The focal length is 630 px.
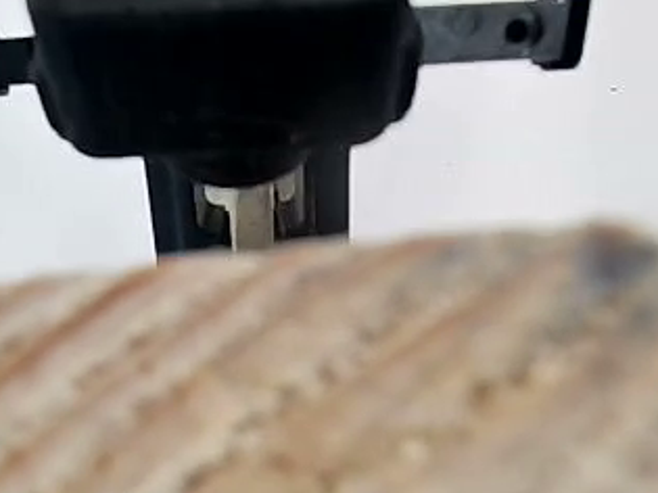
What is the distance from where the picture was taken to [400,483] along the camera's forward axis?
0.200 feet

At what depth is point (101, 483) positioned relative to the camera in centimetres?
5.9

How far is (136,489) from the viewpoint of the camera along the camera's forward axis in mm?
59

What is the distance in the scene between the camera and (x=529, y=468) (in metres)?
0.063

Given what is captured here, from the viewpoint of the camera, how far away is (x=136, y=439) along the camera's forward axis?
6.3 cm

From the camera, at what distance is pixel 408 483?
61mm

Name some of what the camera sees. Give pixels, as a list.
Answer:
- leg (287, 491)

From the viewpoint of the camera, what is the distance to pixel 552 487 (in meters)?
0.062
